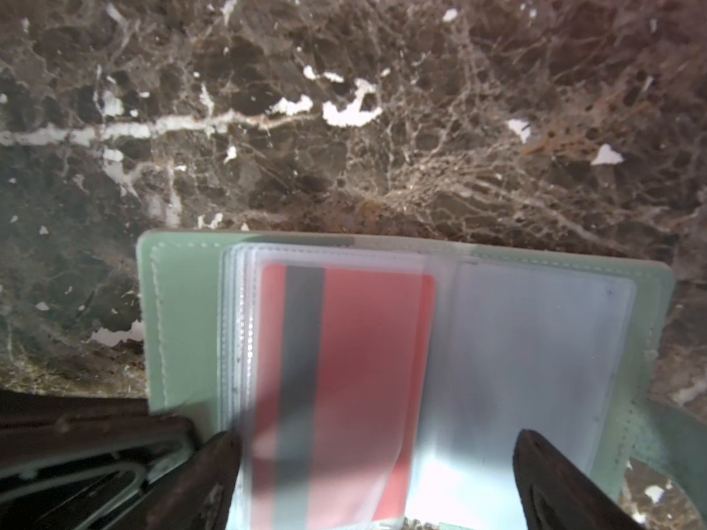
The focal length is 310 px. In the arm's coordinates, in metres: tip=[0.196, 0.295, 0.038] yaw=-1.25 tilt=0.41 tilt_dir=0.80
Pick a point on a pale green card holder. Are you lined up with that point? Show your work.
Pale green card holder: at (653, 432)
Spot straight below the gripper: (373, 438)
Error right in the picture ≈ 0.091 m
Error up in the picture ≈ 0.001 m
Picture right, in the arm's axes = (cos(yaw), sin(yaw)) = (cos(-1.25), sin(-1.25)) = (0.315, -0.949)
Picture up, in the arm's axes = (-sin(yaw), cos(yaw)) = (0.949, 0.315)
Move = error right · picture right + error up · picture up = 0.091 · (0.315, -0.949) + 0.001 · (0.949, 0.315) = (0.030, -0.086) m
Goal = tip + move = (0.196, 0.295) + (0.030, -0.086) = (0.226, 0.209) m
Distance to move = √(0.030² + (-0.086)²) = 0.091 m
Lined up (within 0.02 m)? 0.091 ≥ 0.02, so no
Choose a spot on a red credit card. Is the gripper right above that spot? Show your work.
Red credit card: at (352, 483)
Spot straight below the gripper: (373, 438)
Error right in the picture ≈ -0.007 m
Error up in the picture ≈ -0.015 m
Picture right, in the arm's axes = (cos(yaw), sin(yaw)) = (cos(-1.25), sin(-1.25)) = (0.315, -0.949)
Picture up, in the arm's axes = (-sin(yaw), cos(yaw)) = (0.949, 0.315)
Move = error right · picture right + error up · picture up = -0.007 · (0.315, -0.949) + (-0.015) · (0.949, 0.315) = (-0.016, 0.002) m
Goal = tip + move = (0.196, 0.295) + (-0.016, 0.002) = (0.180, 0.297) m
Distance to move = √((-0.016)² + 0.002²) = 0.016 m
Lined up (within 0.02 m)? 0.016 < 0.02, so yes
